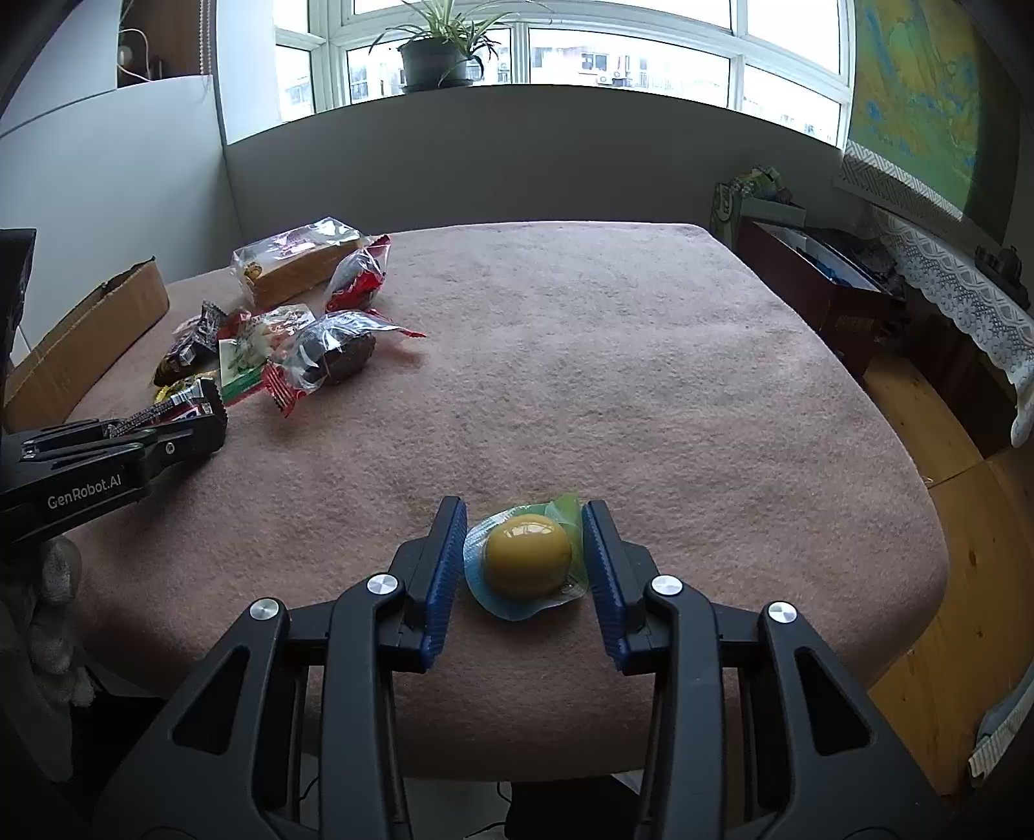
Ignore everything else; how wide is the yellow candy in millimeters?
25 millimeters
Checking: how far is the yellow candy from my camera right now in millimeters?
106 millimeters
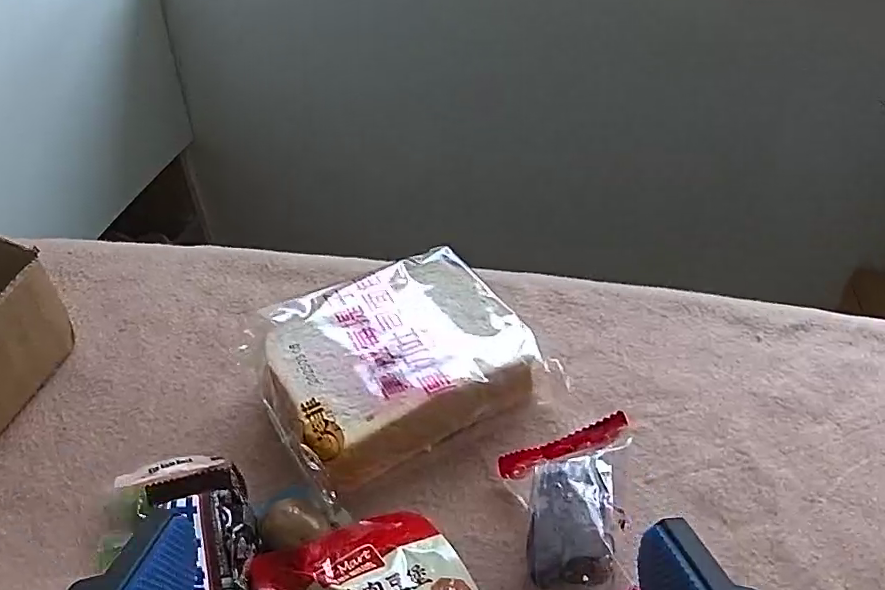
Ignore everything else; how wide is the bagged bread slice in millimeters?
113 millimeters
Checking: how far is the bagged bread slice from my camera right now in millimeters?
249 millimeters
